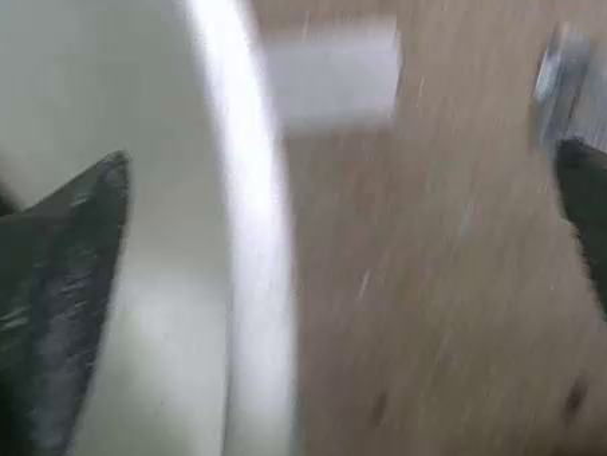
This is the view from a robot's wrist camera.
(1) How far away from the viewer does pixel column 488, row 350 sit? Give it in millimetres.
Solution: That's 400 millimetres.
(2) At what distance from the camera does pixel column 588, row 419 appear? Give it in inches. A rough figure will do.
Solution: Pixel column 588, row 419 sits about 15 inches away.
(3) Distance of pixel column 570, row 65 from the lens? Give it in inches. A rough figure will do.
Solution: Somewhere near 17 inches.
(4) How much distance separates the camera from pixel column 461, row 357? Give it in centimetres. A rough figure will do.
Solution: Pixel column 461, row 357 sits about 40 centimetres away.
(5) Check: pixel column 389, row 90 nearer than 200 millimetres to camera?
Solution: No.
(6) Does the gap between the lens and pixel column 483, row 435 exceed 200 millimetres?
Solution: Yes.
